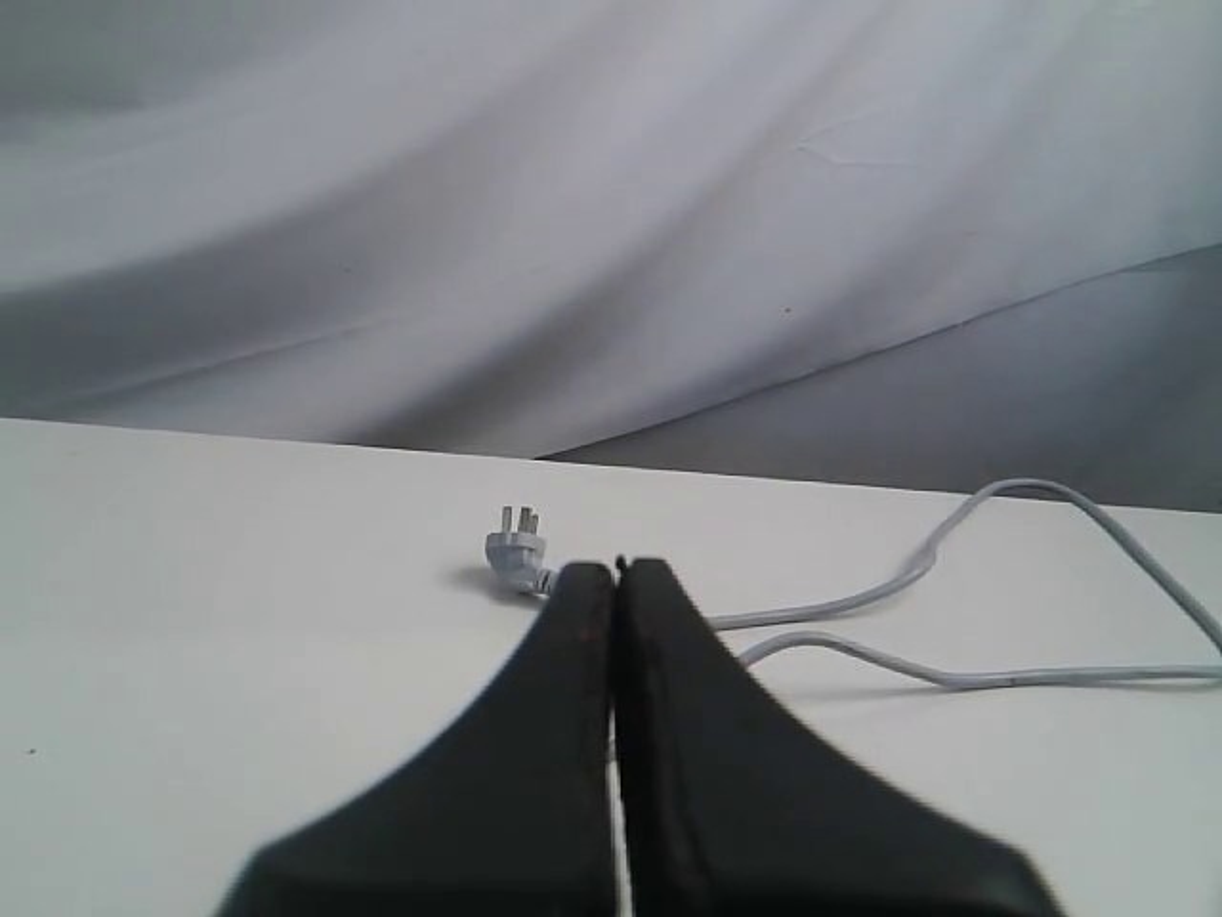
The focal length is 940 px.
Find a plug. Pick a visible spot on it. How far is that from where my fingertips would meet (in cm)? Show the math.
Where the fingertips would meet: pixel (620, 667), depth ≈ 12.0 cm
Plug: pixel (516, 553), depth ≈ 53.0 cm
Forward = object depth - fingertip depth = 53.0 - 12.0 = 41.0 cm
Right of the fingertips ≈ -5.3 cm
Down from the fingertips ≈ 4.5 cm
Total distance = sqrt(forward^2 + right^2 + down^2) = sqrt(41.0^2 + (-5.3)^2 + 4.5^2) = 41.6 cm
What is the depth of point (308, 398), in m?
0.913
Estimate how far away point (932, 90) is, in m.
0.860
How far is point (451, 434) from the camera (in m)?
0.939
